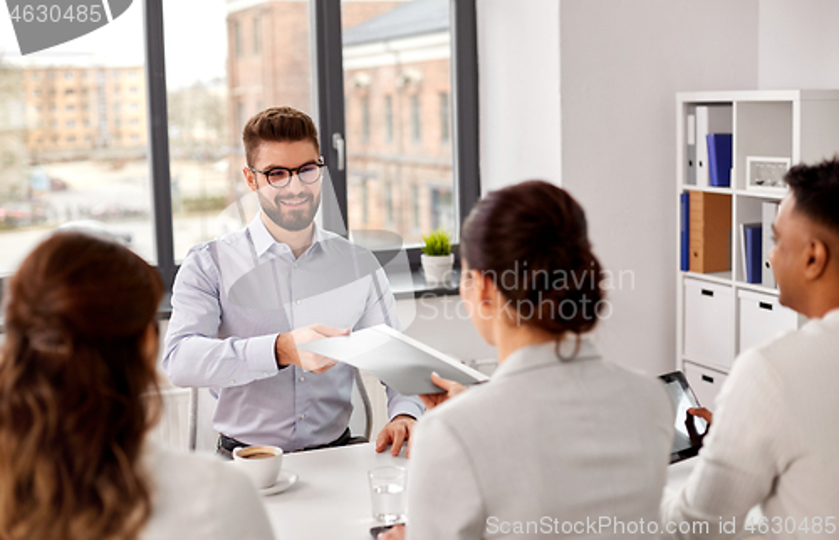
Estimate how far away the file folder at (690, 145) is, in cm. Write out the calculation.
Endpoints: (690, 107), (690, 184)
Real size ~ 29.5 cm
Size in pixels = 184 - 107 = 77 px
Focal length ~ 860 px
Depth = focal length * real size / size in pixels = 860 * 29.5 / 77 = 329.5 cm
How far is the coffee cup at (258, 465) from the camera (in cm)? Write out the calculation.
Endpoints: (232, 458), (282, 458)
Real size ~ 9.4 cm
Size in pixels = 282 - 232 = 50 px
Depth = focal length * real size / size in pixels = 860 * 9.4 / 50 = 161.7 cm
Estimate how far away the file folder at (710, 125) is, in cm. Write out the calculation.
Endpoints: (709, 104), (709, 185)
Real size ~ 29.7 cm
Size in pixels = 185 - 104 = 81 px
Depth = focal length * real size / size in pixels = 860 * 29.7 / 81 = 315.3 cm
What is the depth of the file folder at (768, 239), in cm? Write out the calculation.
Endpoints: (770, 201), (767, 287)
Real size ~ 29.7 cm
Size in pixels = sqrt((770 - 767)**2 + (287 - 201)**2) = 86 px
Depth = focal length * real size / size in pixels = 860 * 29.7 / 86 = 297.0 cm
